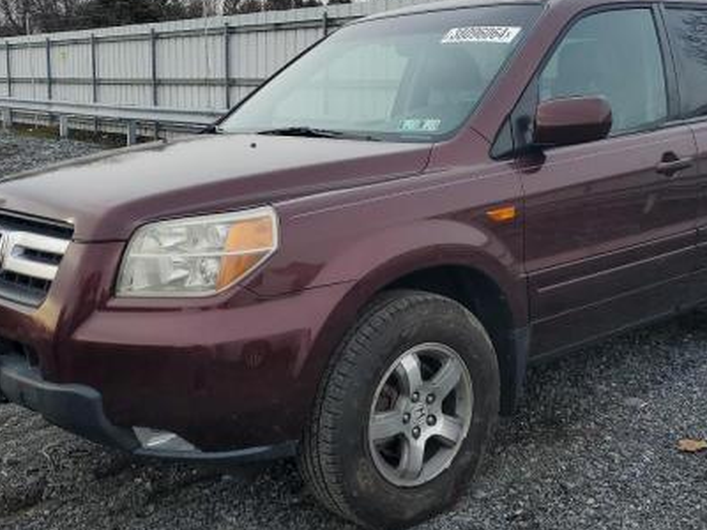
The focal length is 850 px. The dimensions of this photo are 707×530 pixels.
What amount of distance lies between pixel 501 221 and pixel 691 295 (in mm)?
1451

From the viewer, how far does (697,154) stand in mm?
3830

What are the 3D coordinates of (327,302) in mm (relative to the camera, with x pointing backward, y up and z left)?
(-2613, -116, 77)

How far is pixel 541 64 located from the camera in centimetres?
331

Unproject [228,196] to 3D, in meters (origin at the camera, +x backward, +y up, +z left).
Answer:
(-2.65, 0.21, 0.38)

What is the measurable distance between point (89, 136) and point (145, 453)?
1733 centimetres

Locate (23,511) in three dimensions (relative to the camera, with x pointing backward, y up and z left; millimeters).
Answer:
(-3167, -892, 1188)

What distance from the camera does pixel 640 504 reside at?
3.05 metres

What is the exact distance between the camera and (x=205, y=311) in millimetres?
2491

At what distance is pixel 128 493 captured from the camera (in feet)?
10.7

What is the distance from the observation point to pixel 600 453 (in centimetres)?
345

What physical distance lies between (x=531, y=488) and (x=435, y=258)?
39.3 inches

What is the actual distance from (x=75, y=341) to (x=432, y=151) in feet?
4.42

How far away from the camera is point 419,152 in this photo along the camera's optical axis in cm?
299

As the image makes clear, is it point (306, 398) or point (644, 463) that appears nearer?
point (306, 398)

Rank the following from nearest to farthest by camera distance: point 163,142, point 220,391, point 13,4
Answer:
point 220,391, point 163,142, point 13,4

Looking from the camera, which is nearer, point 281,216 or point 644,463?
point 281,216

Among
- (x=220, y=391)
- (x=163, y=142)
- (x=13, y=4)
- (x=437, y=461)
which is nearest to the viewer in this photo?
(x=220, y=391)

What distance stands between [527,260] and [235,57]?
1489cm

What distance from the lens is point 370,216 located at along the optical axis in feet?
9.05

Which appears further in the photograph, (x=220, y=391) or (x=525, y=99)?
(x=525, y=99)

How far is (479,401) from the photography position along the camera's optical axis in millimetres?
3045

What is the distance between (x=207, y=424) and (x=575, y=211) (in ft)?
5.48
